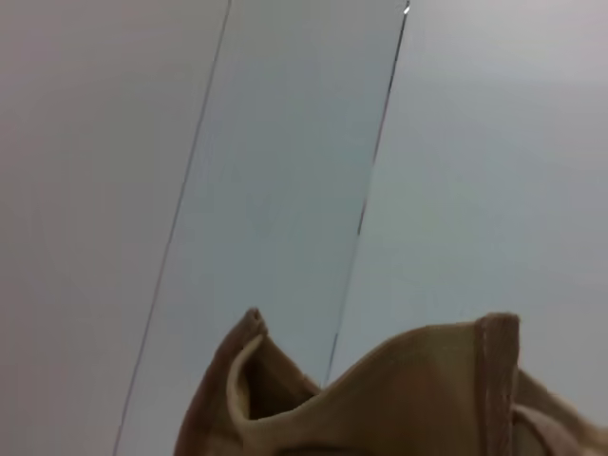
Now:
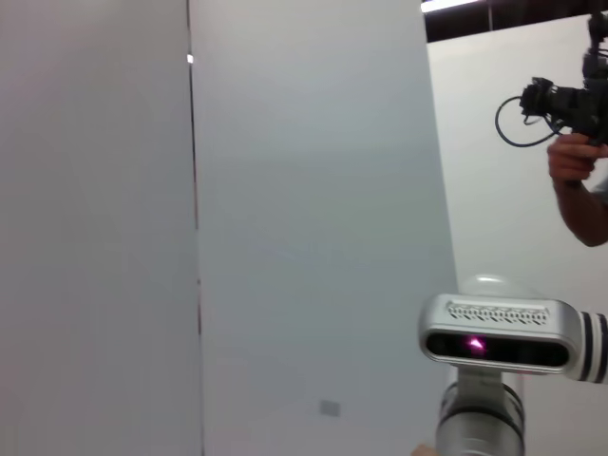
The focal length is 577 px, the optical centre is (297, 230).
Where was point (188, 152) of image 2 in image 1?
[389, 62]
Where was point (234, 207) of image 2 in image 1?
[419, 121]
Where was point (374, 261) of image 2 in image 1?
[552, 199]
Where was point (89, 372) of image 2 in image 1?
[261, 220]
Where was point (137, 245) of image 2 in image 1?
[323, 129]
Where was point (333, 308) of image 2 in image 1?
[495, 236]
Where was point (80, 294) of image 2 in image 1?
[268, 152]
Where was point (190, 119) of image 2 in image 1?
[398, 31]
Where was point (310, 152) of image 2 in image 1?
[511, 78]
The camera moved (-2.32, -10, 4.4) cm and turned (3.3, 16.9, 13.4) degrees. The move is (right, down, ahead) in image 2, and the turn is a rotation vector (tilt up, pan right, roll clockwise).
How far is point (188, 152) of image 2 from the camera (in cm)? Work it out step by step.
Match in image 1: (389, 62)
Lens distortion: small
Corrected for the turn = (389, 62) rotated by (-3.3, -16.9, -13.4) degrees = (182, 100)
Shift in y = 100 − 152 = -52 px
Pixels from centre = 100 − 230 = -130 px
Depth = (focal length × move down − pixels from centre × move ahead) ÷ shift = (577 × (-10) − (-130) × 4.4) ÷ (-52) = (-5770 − (-572)) ÷ (-52) = -5198 ÷ (-52) = 100.0 cm
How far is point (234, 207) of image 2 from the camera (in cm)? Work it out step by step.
Match in image 1: (419, 121)
Lens distortion: small
Corrected for the turn = (419, 121) rotated by (-3.3, -16.9, -13.4) degrees = (224, 151)
Shift in y = 151 − 207 = -56 px
Pixels from centre = 151 − 230 = -79 px
Depth = (focal length × move down − pixels from centre × move ahead) ÷ shift = (577 × (-10) − (-79) × 4.4) ÷ (-56) = (-5770 − (-347.6)) ÷ (-56) = -5422.4 ÷ (-56) = 96.8 cm
